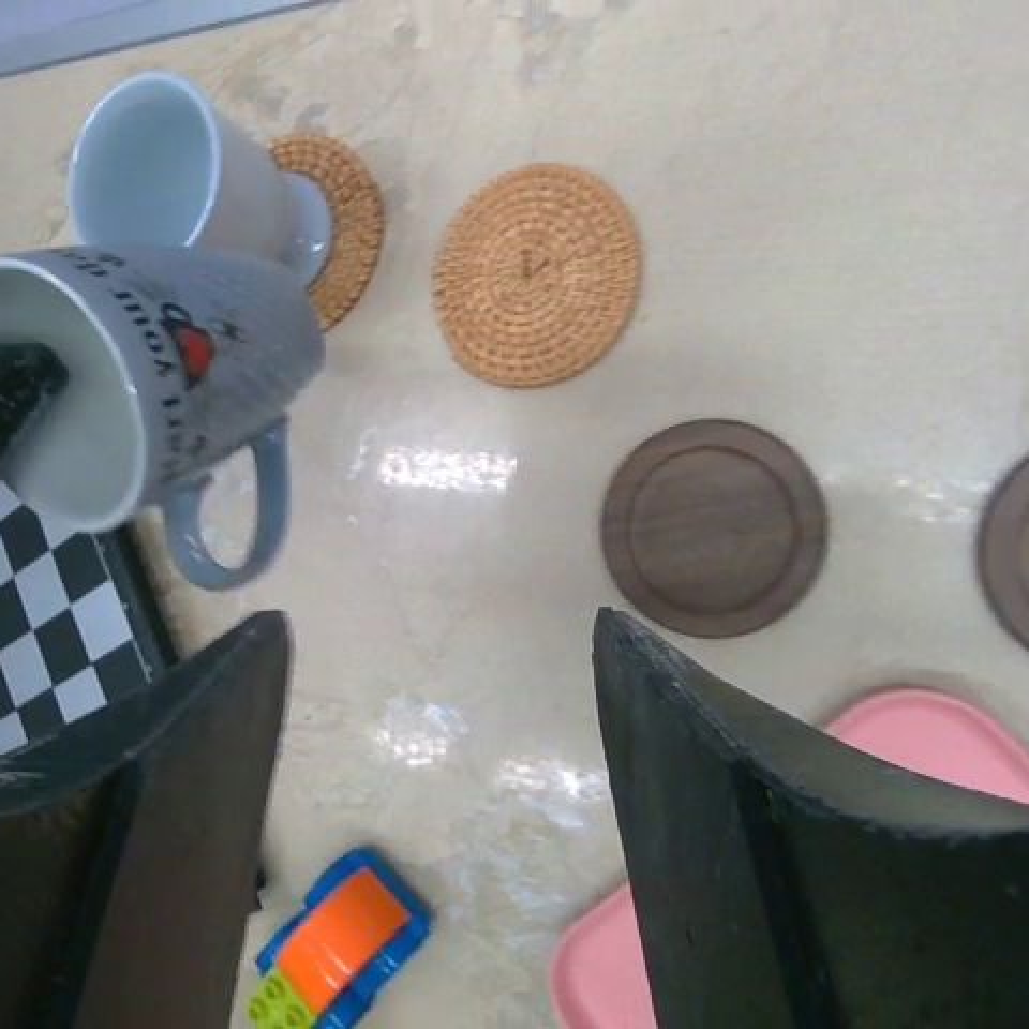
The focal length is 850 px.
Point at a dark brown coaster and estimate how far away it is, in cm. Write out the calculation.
Position in the image: (717, 519)
Opposite edges: (603, 529), (826, 529)
Size in the image = 826 - 603 = 223 px
True size: about 8.8 cm
Depth = focal length * true size / size in the image = 850 * 8.8 / 223 = 33.5 cm
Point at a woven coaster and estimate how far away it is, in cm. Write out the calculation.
Position in the image: (537, 266)
Opposite edges: (535, 166), (535, 384)
Size in the image = 384 - 166 = 218 px
True size: about 9.8 cm
Depth = focal length * true size / size in the image = 850 * 9.8 / 218 = 38.2 cm
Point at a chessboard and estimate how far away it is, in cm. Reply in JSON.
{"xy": [39, 627], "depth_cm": 49.4}
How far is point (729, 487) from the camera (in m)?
0.342
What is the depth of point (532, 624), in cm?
38.6
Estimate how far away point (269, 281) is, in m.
0.248
